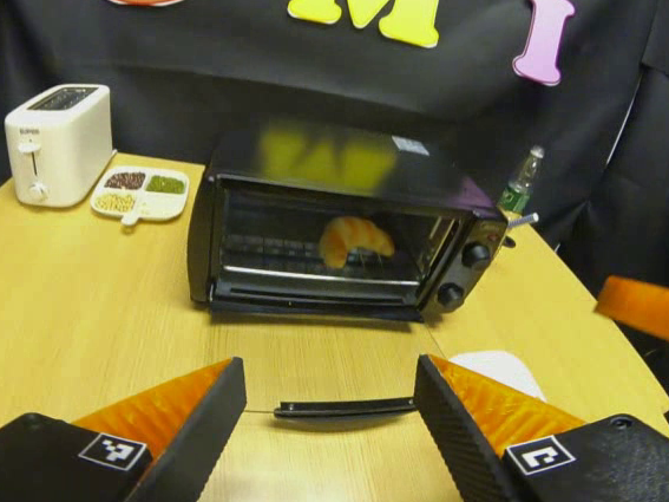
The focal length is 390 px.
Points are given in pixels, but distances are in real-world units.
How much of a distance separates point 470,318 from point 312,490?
13.47 inches

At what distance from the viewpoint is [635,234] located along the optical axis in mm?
833

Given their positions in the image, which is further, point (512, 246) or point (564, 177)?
point (564, 177)

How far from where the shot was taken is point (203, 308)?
1.382 feet

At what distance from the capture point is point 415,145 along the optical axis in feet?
1.685

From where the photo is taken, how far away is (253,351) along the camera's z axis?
1.287 feet

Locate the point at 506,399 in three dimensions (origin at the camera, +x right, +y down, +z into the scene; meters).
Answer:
(0.057, 0.059, 0.110)

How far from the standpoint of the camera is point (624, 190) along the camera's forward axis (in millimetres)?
868

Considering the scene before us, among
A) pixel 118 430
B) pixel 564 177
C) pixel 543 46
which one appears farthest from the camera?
pixel 564 177

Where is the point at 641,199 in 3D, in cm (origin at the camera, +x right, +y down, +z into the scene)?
(87.7, -13.5, 80.7)

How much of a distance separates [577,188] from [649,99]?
413 mm

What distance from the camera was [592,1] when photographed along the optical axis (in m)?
0.597

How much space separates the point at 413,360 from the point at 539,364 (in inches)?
7.41

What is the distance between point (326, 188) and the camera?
1.103ft

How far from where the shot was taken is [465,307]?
52.3cm

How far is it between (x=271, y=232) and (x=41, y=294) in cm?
30.7

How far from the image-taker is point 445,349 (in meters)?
0.450

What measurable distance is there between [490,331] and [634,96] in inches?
40.03

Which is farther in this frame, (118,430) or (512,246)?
(512,246)

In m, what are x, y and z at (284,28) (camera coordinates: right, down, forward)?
(-0.102, -0.494, 0.622)

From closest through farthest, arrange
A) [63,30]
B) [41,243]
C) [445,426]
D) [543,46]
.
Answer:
[445,426] → [41,243] → [63,30] → [543,46]

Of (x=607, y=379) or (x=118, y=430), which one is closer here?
(x=118, y=430)

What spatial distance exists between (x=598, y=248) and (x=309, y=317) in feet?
3.297
